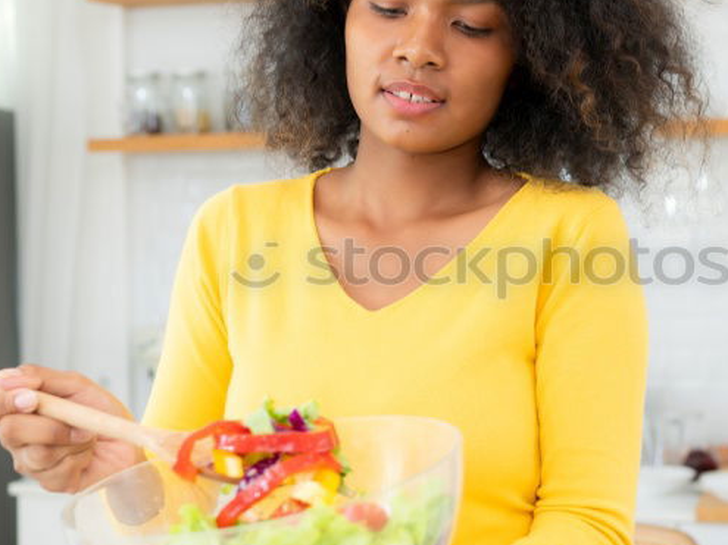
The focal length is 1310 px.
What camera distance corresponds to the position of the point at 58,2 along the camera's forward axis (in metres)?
3.96

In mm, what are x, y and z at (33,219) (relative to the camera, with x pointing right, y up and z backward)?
(-959, 154, -3929)

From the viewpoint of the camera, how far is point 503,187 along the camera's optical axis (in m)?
1.30

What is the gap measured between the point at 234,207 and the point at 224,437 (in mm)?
379

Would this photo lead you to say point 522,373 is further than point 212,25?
No

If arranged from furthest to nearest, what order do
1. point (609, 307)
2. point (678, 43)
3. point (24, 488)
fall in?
point (24, 488) > point (678, 43) > point (609, 307)

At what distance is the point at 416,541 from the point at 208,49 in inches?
128

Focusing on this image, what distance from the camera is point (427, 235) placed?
127cm

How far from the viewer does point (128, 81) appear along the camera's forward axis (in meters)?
3.90

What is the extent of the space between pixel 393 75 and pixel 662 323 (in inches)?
99.3

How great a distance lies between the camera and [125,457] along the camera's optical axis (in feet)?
4.13

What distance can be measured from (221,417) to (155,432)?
25 centimetres

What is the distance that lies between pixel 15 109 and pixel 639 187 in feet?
9.86

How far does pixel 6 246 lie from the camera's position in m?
3.98

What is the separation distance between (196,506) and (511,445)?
288mm

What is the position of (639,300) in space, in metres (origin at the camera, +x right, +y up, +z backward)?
(0.25, -0.03, -1.18)

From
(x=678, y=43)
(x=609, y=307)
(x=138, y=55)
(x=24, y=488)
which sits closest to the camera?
(x=609, y=307)

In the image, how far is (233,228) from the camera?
1.32 m

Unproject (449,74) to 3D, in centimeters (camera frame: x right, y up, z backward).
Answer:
(8, 18, -121)

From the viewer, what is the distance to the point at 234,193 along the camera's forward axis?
52.8 inches

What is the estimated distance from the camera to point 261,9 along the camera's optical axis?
154cm

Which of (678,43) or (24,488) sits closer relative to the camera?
(678,43)

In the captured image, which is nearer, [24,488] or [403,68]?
[403,68]
